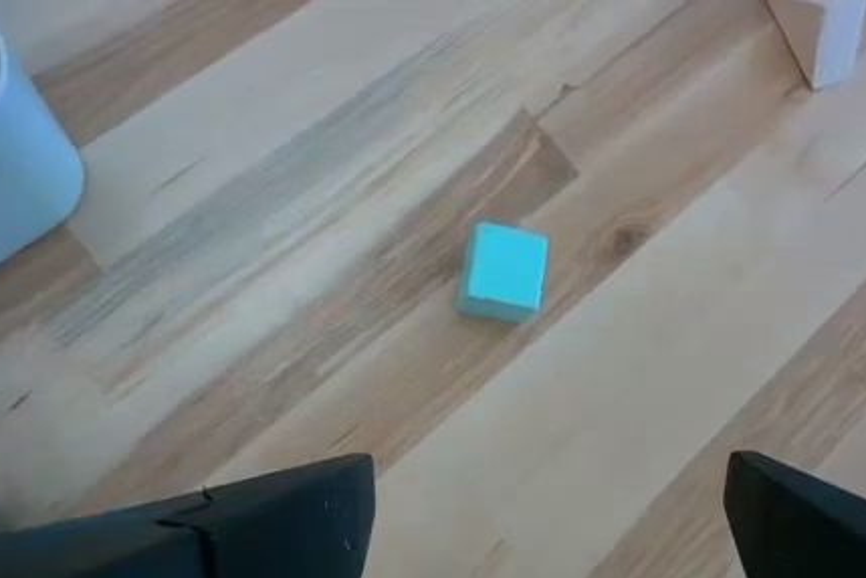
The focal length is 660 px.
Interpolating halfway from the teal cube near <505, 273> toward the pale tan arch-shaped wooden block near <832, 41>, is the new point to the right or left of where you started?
right
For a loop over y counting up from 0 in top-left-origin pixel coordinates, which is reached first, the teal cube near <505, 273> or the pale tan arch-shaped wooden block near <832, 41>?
the pale tan arch-shaped wooden block
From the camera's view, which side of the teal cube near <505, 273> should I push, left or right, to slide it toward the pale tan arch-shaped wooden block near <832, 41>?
left
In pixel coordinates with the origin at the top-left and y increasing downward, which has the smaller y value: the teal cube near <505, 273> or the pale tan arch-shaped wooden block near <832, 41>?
the pale tan arch-shaped wooden block
